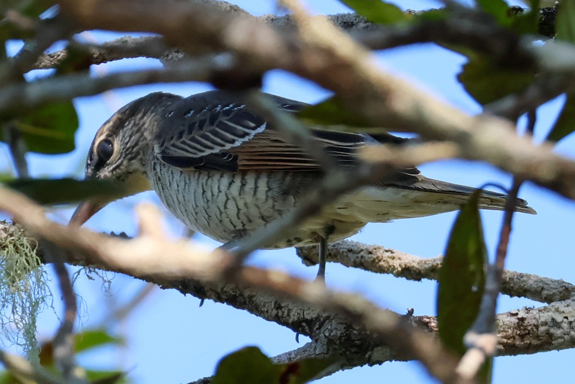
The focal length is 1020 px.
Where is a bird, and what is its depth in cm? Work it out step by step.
Position in the image: (253, 172)
Endpoints: (91, 145), (532, 210)
Span in the image = √((532 − 91)² + (210 − 145)²) = 446 px
True span ≈ 18.7 cm
Depth = focal length × true span ÷ span in the image = 1020 × 18.7 ÷ 446 = 42.8 cm
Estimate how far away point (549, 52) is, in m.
0.21
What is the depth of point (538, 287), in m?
0.38
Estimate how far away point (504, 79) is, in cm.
24.9
